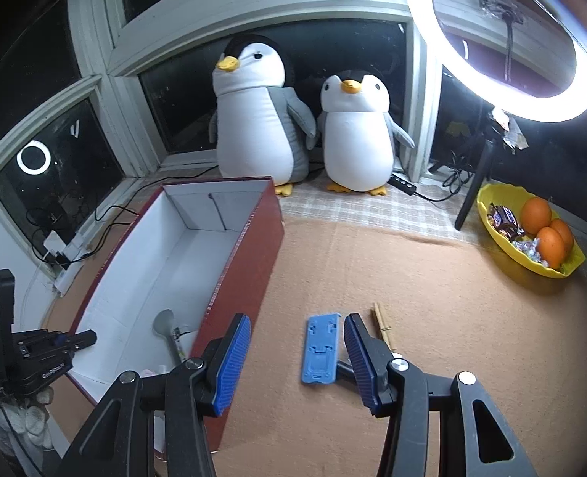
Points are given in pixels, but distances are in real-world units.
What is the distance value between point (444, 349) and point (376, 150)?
0.965 feet

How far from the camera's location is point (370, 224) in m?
0.351

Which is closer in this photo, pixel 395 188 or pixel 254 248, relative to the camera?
pixel 254 248

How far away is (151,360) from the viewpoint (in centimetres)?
23.4

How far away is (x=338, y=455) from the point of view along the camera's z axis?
15.0cm

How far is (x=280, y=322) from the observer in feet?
0.852

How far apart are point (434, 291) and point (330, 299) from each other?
13.7 cm

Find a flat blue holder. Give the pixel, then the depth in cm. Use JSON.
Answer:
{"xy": [320, 350], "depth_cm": 22.0}

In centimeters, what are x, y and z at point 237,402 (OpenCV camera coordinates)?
(-6.0, 17.0, 19.9)

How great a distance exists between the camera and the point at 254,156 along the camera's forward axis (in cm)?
37.1

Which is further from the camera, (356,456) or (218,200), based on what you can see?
(218,200)

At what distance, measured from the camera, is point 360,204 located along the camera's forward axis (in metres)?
0.383

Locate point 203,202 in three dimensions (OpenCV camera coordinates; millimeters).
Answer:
(-137, -57, 337)

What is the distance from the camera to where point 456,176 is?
1.084 ft

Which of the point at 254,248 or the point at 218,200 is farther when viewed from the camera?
the point at 218,200

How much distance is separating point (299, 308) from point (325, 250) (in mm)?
94

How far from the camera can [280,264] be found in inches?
12.49

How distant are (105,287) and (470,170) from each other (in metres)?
0.576
